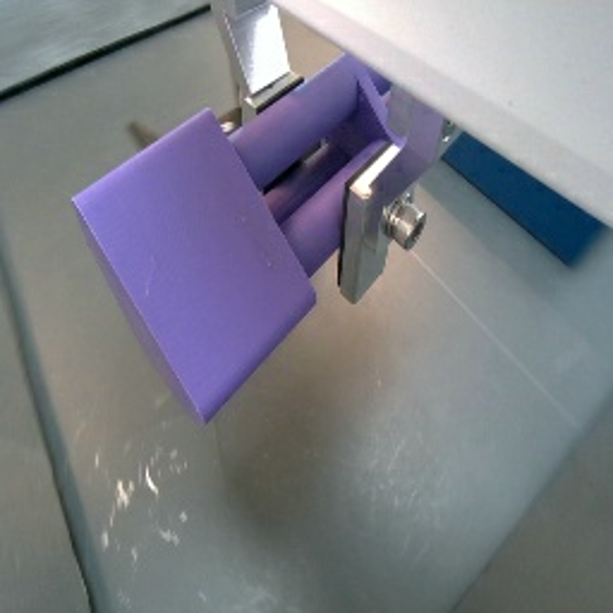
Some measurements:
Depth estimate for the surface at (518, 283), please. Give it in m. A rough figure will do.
0.26 meters, roughly.
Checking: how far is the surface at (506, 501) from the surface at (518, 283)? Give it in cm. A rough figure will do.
Estimated: 12 centimeters.
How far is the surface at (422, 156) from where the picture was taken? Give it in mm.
Looks like 116 millimeters.
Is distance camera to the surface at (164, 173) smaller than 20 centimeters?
Yep.
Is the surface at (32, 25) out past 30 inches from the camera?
Nope.
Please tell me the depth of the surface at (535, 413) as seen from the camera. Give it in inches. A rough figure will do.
Depth: 9 inches.
